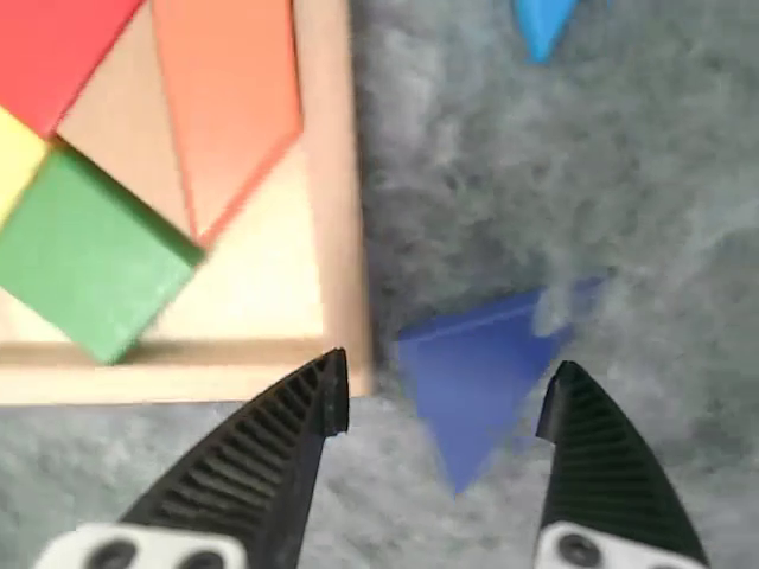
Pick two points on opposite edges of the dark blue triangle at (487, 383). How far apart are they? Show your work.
Physical size ≈ 3.7 cm
Edges: (420, 416), (560, 349)
Size in pixels = √((560 - 420)² + (416 - 349)²) = 155 px
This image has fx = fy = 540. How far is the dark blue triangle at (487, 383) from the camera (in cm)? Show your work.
Depth = focal length × physical size / size in pixels = 540 × 3.7 / 155 = 12.9 cm
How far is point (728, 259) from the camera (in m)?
0.12
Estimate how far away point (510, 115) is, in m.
0.11
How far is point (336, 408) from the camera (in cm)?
11.2
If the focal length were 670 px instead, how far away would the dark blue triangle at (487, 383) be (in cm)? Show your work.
Depth = focal length × physical size / size in pixels = 670 × 3.7 / 155 = 16.0 cm
